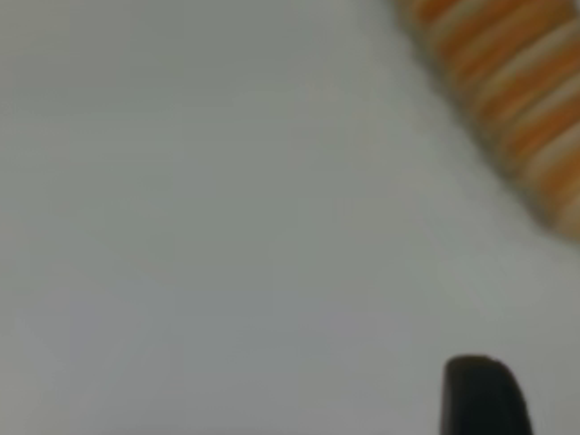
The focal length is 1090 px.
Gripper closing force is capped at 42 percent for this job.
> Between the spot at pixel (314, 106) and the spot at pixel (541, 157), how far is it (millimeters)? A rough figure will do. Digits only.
96
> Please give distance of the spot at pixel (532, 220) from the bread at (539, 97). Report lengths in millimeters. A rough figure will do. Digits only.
54
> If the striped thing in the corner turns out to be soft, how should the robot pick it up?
Gently, with a light grip
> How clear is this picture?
It is blurry, with soft edges and little fine detail.
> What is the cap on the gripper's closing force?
The closing force is capped at 42 percent.
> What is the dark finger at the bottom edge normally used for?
Gripping and holding objects
